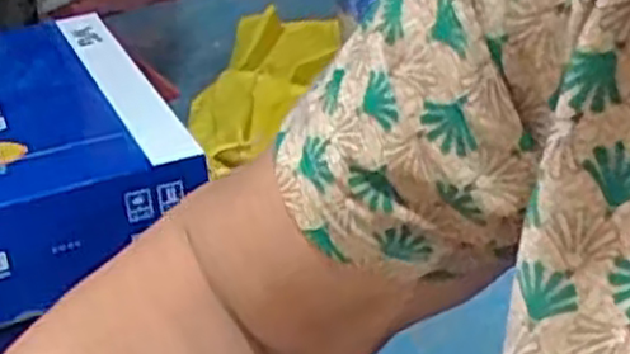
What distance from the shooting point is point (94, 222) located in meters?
0.85

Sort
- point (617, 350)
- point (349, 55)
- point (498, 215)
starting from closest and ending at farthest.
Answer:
1. point (617, 350)
2. point (498, 215)
3. point (349, 55)

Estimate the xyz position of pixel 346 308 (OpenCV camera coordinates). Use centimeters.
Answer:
(1.1, 4.8, 35.3)

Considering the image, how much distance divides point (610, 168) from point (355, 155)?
8.7cm

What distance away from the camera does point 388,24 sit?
0.30 metres

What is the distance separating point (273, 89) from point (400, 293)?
1.43 meters

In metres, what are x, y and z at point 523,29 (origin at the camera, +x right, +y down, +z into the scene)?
(0.056, -0.039, 0.261)

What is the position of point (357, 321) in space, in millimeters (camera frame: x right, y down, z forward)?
(16, 55, 364)

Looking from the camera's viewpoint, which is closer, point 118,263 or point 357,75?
point 357,75

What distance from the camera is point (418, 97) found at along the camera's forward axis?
11.45 inches

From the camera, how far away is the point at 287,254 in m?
0.34

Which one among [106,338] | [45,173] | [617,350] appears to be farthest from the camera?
[45,173]

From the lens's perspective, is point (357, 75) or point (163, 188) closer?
point (357, 75)

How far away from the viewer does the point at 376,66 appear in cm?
30.2

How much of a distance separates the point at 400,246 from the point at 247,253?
0.06 metres

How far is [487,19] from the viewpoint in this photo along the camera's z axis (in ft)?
0.88

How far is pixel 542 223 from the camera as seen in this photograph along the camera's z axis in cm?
25.5

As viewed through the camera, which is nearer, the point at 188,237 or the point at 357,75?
the point at 357,75

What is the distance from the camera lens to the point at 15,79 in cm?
103.2

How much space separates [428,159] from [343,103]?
0.04 meters

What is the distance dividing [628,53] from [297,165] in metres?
0.12

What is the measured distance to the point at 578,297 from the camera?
0.845ft

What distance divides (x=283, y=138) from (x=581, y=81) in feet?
0.41
